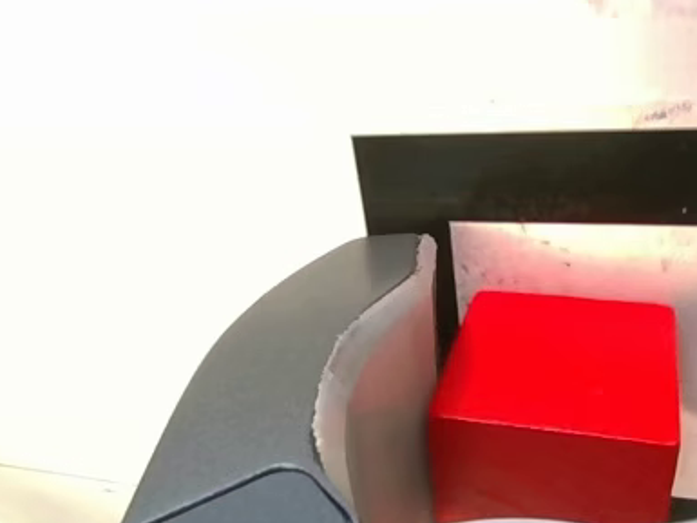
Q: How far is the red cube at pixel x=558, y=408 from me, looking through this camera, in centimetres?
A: 11.2 cm.
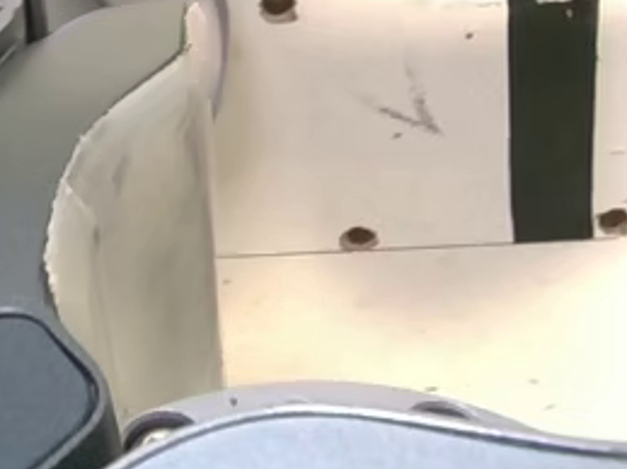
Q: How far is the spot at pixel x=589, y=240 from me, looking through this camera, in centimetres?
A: 25.7 cm.
